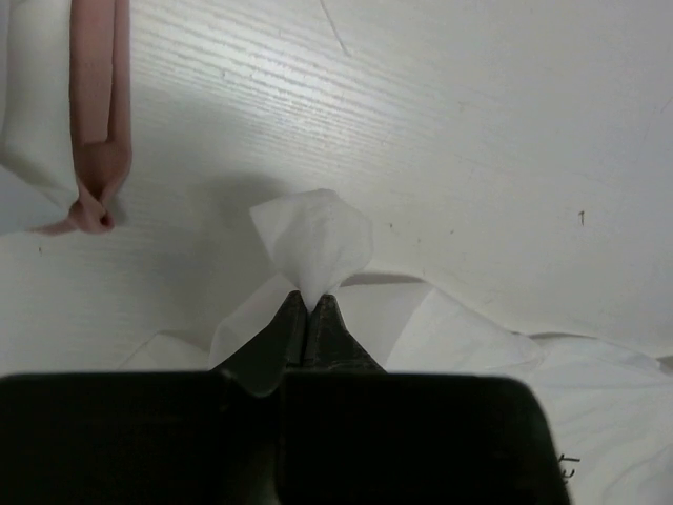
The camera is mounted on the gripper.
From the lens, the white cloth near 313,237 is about 6.0 in away.
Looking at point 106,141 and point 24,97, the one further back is point 106,141.
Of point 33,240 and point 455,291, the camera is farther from point 455,291.
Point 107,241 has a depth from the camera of 7.1 in.
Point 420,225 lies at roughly 8.6 in from the camera.
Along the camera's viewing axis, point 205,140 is 7.0 in out.
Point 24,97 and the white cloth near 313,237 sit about 3.9 in from each other.
